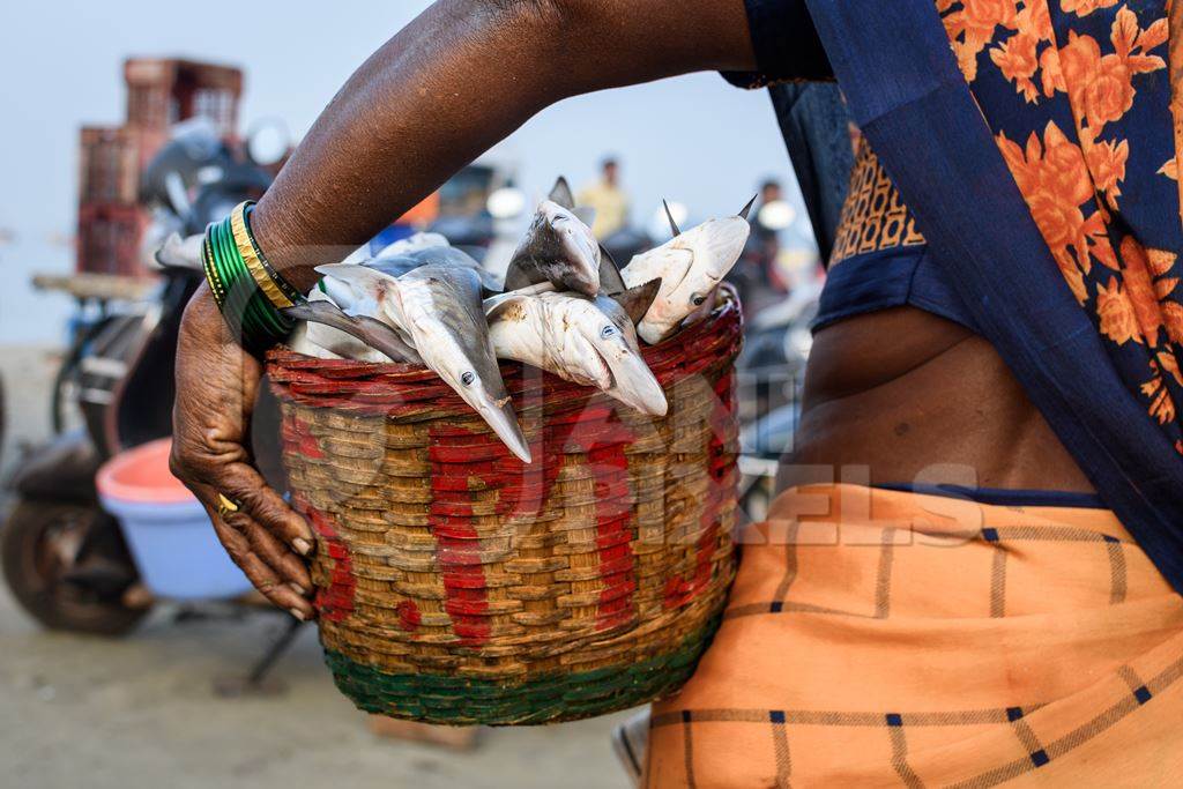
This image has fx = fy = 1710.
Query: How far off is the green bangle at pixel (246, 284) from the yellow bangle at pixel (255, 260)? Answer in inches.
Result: 0.6 in
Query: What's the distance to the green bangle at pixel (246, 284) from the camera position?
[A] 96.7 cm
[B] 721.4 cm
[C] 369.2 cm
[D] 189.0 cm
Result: A
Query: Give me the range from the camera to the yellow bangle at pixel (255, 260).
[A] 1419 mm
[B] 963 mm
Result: B
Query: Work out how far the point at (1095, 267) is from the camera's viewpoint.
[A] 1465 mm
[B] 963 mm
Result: B
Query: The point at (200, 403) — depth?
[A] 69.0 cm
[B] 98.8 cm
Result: B
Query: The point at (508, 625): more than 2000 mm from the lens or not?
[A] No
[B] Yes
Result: A
